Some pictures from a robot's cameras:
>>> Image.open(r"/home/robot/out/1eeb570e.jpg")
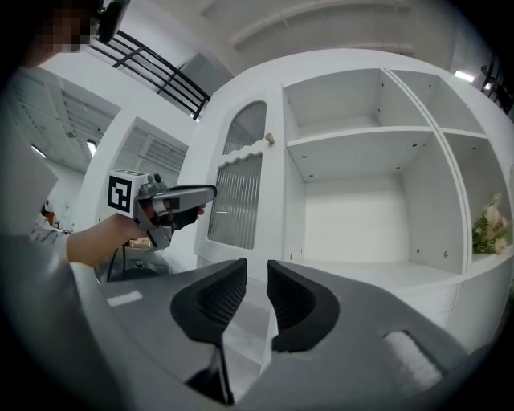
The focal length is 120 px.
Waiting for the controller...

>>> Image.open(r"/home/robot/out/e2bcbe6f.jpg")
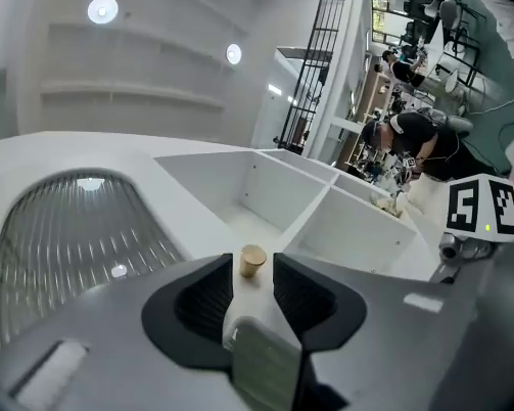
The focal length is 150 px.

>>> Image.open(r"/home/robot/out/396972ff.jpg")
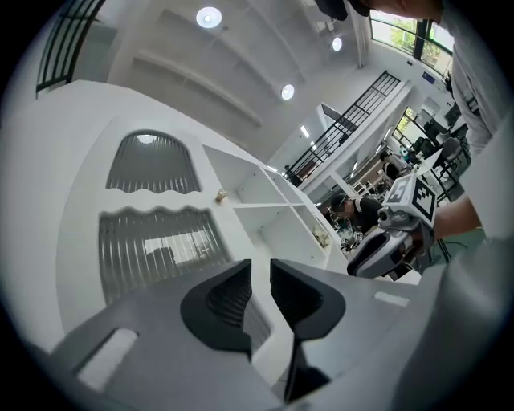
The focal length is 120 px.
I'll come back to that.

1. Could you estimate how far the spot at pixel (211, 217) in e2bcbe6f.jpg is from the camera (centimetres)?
16.4 cm
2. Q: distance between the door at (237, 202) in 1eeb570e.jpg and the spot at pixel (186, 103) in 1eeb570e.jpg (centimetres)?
224.7 cm
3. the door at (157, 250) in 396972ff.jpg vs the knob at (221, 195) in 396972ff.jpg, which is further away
the knob
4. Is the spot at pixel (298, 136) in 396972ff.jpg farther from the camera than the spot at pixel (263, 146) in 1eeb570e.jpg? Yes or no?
yes
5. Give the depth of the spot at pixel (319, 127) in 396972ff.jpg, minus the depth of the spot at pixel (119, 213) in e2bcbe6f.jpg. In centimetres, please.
464.1 cm
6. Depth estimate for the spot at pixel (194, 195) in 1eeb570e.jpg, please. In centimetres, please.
18.5 cm
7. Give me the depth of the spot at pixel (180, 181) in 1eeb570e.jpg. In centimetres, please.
121.0 cm
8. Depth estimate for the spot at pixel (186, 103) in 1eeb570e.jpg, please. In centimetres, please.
144.5 cm
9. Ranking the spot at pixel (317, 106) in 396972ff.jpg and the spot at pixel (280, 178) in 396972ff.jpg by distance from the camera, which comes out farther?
the spot at pixel (317, 106) in 396972ff.jpg
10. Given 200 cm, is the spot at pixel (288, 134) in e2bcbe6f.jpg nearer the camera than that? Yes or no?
no
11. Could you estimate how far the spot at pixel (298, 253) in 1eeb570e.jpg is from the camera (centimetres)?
34.0 cm
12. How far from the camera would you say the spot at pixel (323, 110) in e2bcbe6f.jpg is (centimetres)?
310.5 cm
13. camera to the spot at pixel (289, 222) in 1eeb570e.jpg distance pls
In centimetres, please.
26.1 cm
